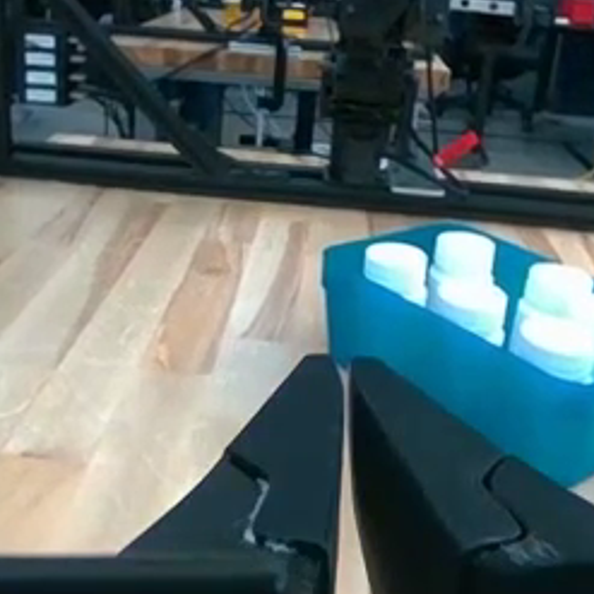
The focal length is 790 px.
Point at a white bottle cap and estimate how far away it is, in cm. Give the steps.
Position in the image: (393, 258)
Edges: (363, 270), (423, 274)
Apparent span = √((423 - 363)² + (274 - 270)²) = 60 px
Physical span ≈ 3.4 cm
Distance from the camera = focal length · physical span / apparent span = 790 · 3.4 / 60 = 44.8 cm
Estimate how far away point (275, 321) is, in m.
0.52
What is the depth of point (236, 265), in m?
0.61
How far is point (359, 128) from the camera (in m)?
0.74
